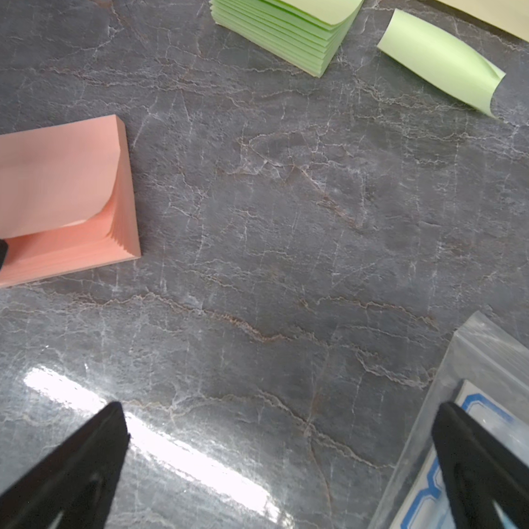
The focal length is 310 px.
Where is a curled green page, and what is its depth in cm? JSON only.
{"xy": [421, 45], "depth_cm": 19.8}
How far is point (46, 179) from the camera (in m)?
0.162
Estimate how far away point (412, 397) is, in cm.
16.2
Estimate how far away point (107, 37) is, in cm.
20.2
